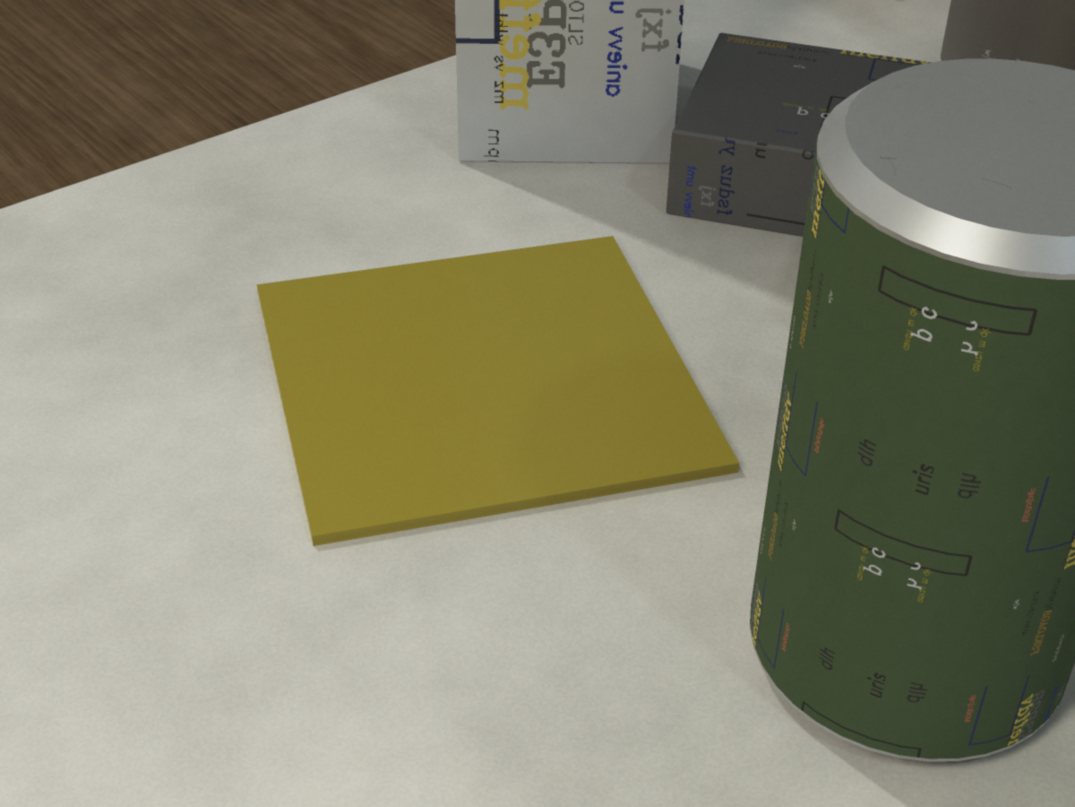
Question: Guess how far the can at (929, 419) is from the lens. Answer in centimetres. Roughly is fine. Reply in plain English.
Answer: The distance between the lens and the can at (929, 419) is 25 cm.

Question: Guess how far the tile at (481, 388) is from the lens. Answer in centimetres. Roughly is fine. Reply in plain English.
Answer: The distance between the lens and the tile at (481, 388) is 39 cm.

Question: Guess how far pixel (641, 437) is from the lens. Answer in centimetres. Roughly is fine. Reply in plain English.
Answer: The distance between the lens and pixel (641, 437) is 38 cm.

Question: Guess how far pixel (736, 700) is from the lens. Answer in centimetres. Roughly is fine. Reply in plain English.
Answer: The distance between the lens and pixel (736, 700) is 32 cm.

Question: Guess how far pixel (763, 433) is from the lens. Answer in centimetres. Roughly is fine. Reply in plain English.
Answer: The distance between the lens and pixel (763, 433) is 38 cm.

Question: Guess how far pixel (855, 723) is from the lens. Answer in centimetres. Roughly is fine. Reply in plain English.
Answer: The distance between the lens and pixel (855, 723) is 30 cm.

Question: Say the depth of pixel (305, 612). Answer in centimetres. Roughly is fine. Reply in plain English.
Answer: The distance from the camera to pixel (305, 612) is 33 cm.

